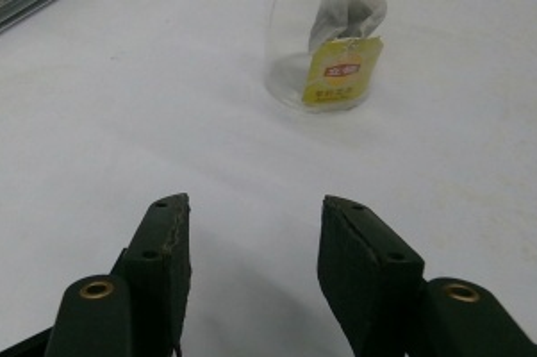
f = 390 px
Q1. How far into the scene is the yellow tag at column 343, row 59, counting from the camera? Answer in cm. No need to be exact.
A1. About 15 centimetres.

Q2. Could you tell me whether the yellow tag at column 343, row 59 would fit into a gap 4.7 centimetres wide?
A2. Yes.

